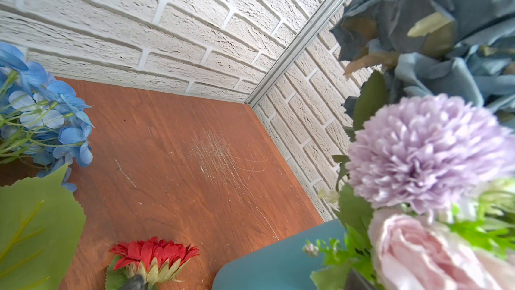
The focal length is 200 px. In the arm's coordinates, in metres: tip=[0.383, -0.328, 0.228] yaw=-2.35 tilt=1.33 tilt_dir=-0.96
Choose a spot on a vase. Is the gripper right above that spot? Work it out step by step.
Vase: at (262, 288)
Where the gripper would land: below the picture
Offset right in the picture: about 0.106 m
Offset up in the picture: about 0.043 m
Picture right, in the arm's axes = (cos(yaw), sin(yaw)) = (cos(-2.35), sin(-2.35)) = (-0.703, -0.711)
Picture up, in the arm's axes = (-sin(yaw), cos(yaw)) = (0.711, -0.703)
Move = offset right * picture right + offset up * picture up = 0.106 * (-0.703, -0.711) + 0.043 * (0.711, -0.703) = (-0.044, -0.106) m
Goal = tip + move = (0.383, -0.328) + (-0.044, -0.106) = (0.339, -0.434) m
Distance to move = sqrt((-0.044)^2 + (-0.106)^2) = 0.115 m
Lined up (within 0.02 m)? 0.115 >= 0.02, so no
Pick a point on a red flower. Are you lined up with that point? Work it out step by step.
Red flower: at (156, 258)
Where the gripper would land: below the picture
Offset right in the picture: about -0.009 m
Offset up in the picture: about 0.060 m
Picture right, in the arm's axes = (cos(yaw), sin(yaw)) = (cos(-2.35), sin(-2.35)) = (-0.703, -0.711)
Picture up, in the arm's axes = (-sin(yaw), cos(yaw)) = (0.711, -0.703)
Move = offset right * picture right + offset up * picture up = -0.009 * (-0.703, -0.711) + 0.060 * (0.711, -0.703) = (0.049, -0.036) m
Goal = tip + move = (0.383, -0.328) + (0.049, -0.036) = (0.432, -0.364) m
Distance to move = sqrt(0.049^2 + (-0.036)^2) = 0.061 m
Lined up (within 0.02 m)? 0.061 >= 0.02, so no
